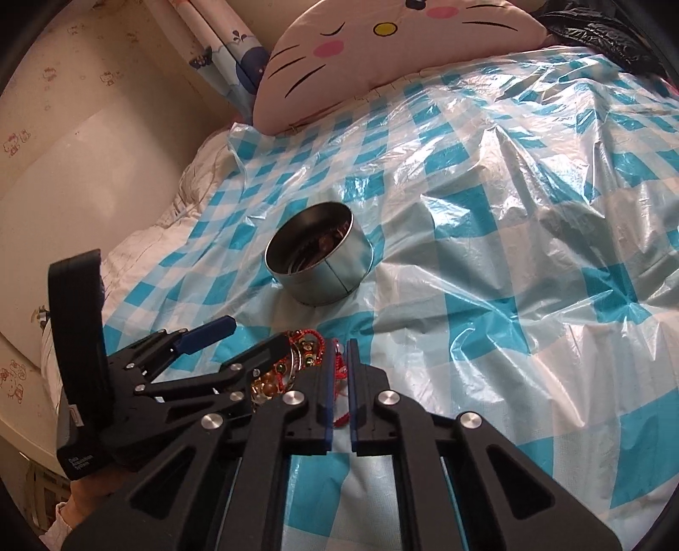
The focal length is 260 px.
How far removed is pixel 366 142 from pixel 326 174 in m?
0.12

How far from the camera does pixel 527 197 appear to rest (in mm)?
165

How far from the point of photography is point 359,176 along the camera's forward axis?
34.0 cm

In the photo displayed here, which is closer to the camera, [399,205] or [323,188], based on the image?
[399,205]

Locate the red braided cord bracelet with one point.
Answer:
(338, 368)

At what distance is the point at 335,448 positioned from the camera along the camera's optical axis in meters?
0.13

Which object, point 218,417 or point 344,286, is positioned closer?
point 218,417

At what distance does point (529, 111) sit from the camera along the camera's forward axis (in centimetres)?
26.3

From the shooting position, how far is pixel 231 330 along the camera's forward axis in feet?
0.70

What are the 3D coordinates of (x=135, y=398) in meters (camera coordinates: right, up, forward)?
(-0.107, -0.059, 0.094)

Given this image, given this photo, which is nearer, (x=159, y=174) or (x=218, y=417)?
(x=218, y=417)

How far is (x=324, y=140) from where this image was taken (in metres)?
0.61

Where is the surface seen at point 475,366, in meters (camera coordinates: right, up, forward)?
(0.075, -0.046, 0.126)

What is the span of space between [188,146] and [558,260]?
124.5cm

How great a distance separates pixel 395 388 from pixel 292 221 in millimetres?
206

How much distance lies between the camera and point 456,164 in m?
0.24

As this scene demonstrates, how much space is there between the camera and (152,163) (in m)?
0.73

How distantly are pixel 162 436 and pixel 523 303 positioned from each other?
21.6 cm
